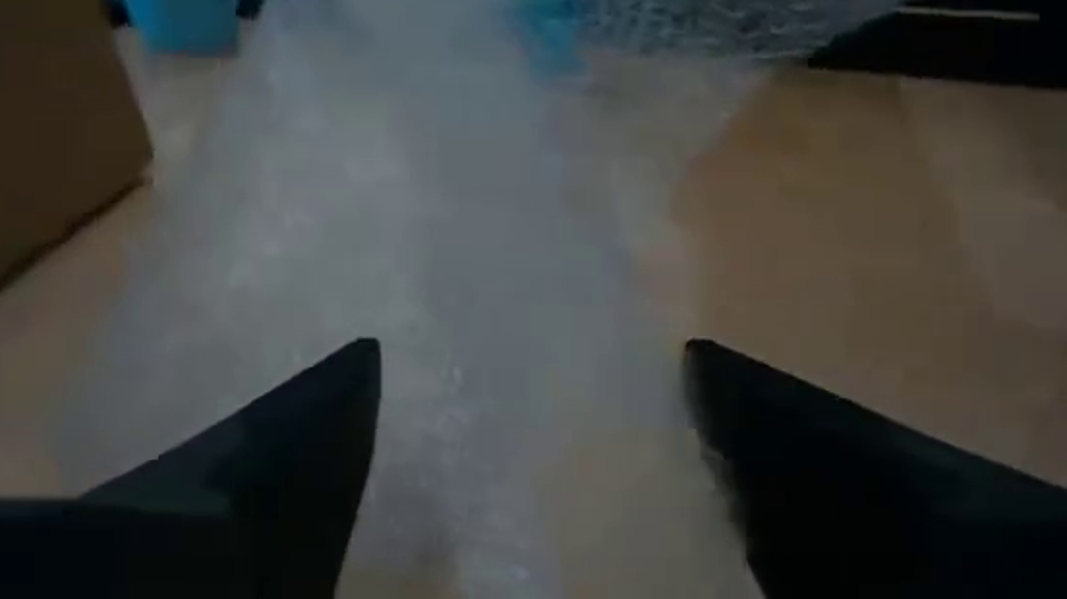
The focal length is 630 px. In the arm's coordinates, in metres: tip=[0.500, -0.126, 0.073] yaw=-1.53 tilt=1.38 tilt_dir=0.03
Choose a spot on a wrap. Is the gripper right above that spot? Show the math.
Wrap: at (428, 194)
Spot straight below the gripper: (512, 566)
Error right in the picture ≈ -0.029 m
Error up in the picture ≈ 0.173 m
Picture right, in the arm's axes = (cos(yaw), sin(yaw)) = (cos(-1.53), sin(-1.53)) = (0.041, -0.999)
Picture up, in the arm's axes = (-sin(yaw), cos(yaw)) = (0.999, 0.041)
Move = error right * picture right + error up * picture up = -0.029 * (0.041, -0.999) + 0.173 * (0.999, 0.041) = (0.172, 0.036) m
Goal = tip + move = (0.500, -0.126) + (0.172, 0.036) = (0.672, -0.090) m
Distance to move = sqrt(0.172^2 + 0.036^2) = 0.176 m
Lined up (within 0.02 m)? 0.176 >= 0.02, so no
